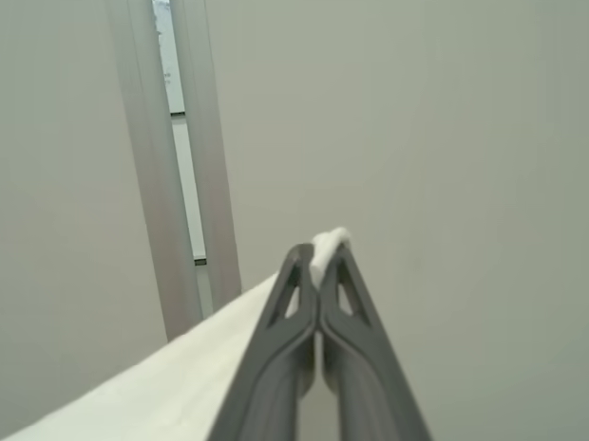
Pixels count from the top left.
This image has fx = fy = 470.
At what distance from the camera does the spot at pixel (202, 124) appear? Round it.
0.45 m
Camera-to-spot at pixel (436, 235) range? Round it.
0.47 m
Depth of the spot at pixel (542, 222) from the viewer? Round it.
0.47 m
